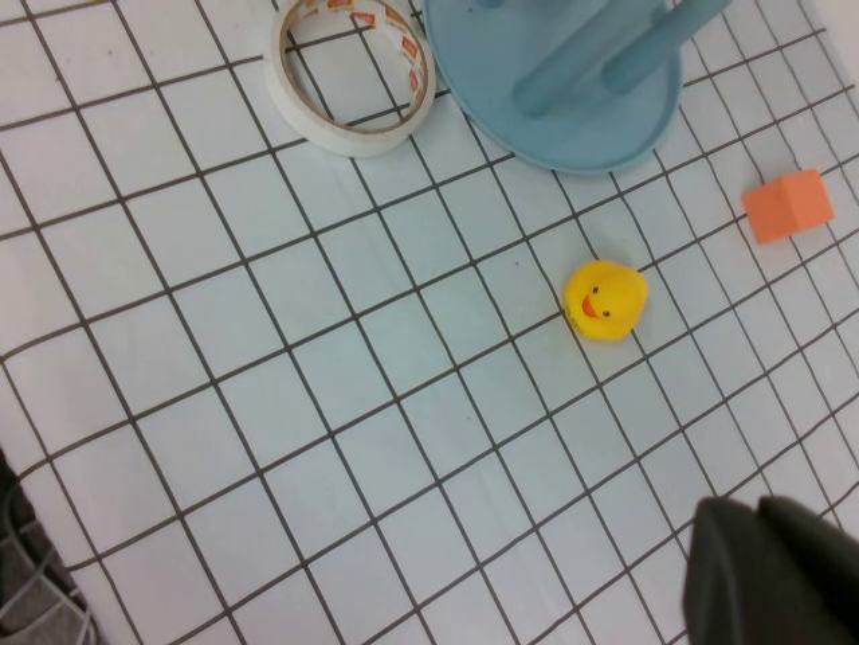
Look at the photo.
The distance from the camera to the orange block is 21 inches.
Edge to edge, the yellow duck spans 2 inches.
